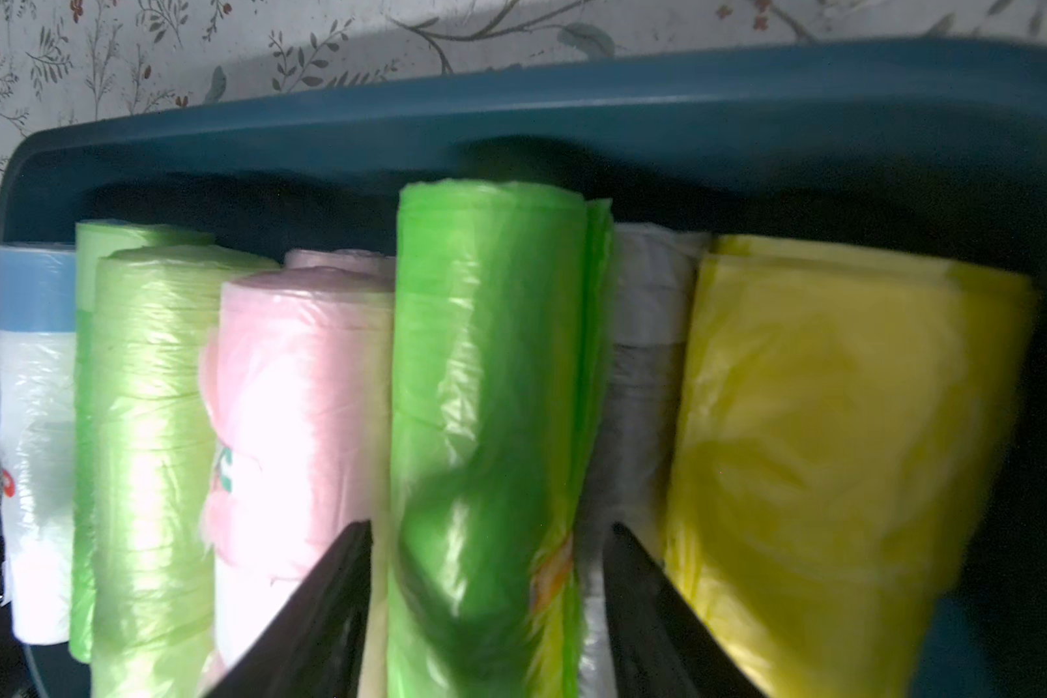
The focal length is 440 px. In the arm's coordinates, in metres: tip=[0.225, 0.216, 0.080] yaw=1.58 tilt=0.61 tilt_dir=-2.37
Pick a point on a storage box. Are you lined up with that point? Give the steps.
Storage box: at (561, 105)
Spot straight below the gripper: (493, 550)
Error right in the picture ~ 0.017 m
Error up in the picture ~ 0.084 m
Picture right, in the arm's axes = (cos(yaw), sin(yaw)) = (cos(1.58), sin(1.58)) = (-0.009, 1.000)
Picture up, in the arm's axes = (-sin(yaw), cos(yaw)) = (-1.000, -0.009)
Move = error right * picture right + error up * picture up = 0.017 * (-0.009, 1.000) + 0.084 * (-1.000, -0.009) = (-0.084, 0.016) m
New position = tip + move = (0.225, 0.216) + (-0.084, 0.016) = (0.141, 0.232) m
Length of the move = sqrt((-0.084)**2 + 0.016**2) = 0.086 m
Lined up (within 0.02 m)? 0.086 >= 0.02, so no
